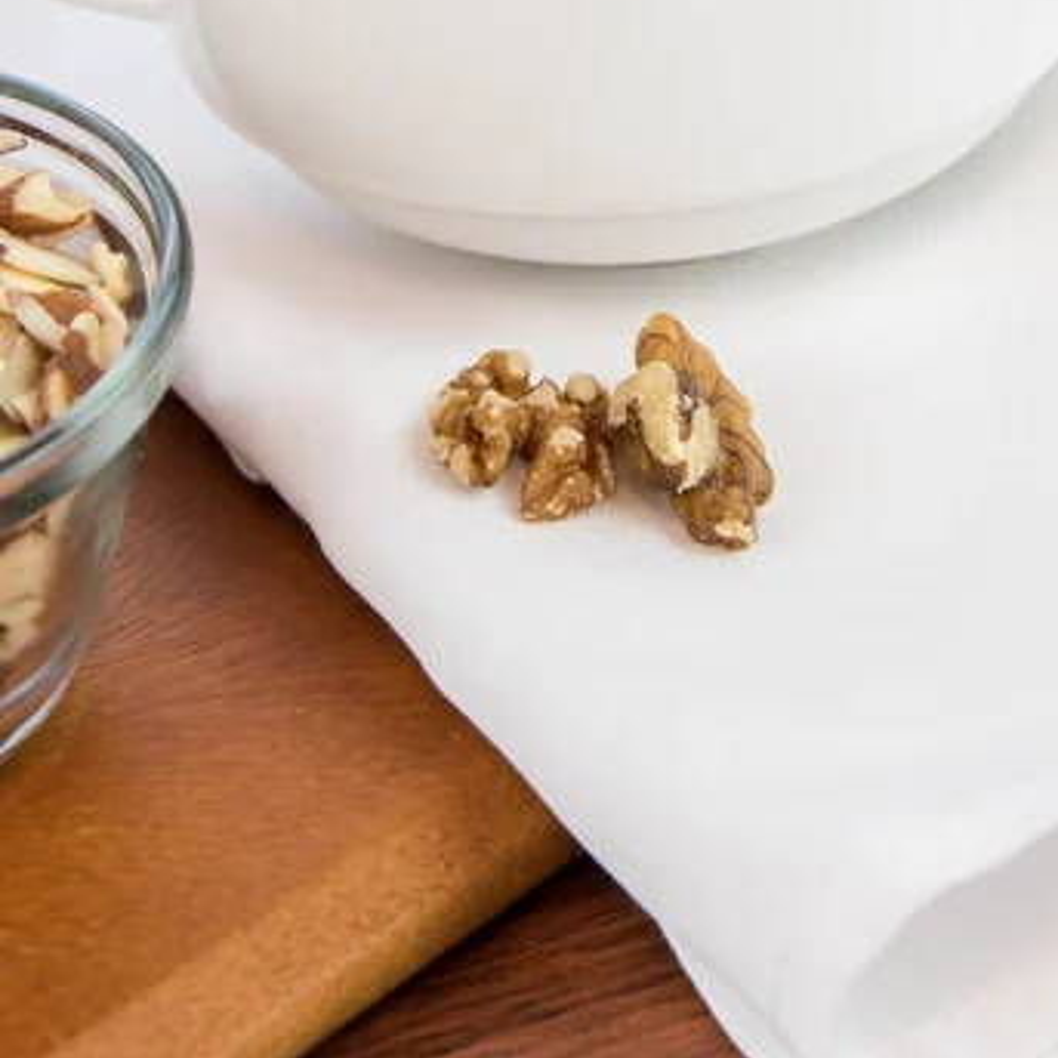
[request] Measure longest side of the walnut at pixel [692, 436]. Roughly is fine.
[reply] 3 cm
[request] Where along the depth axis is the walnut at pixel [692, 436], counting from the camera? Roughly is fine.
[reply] 49 cm
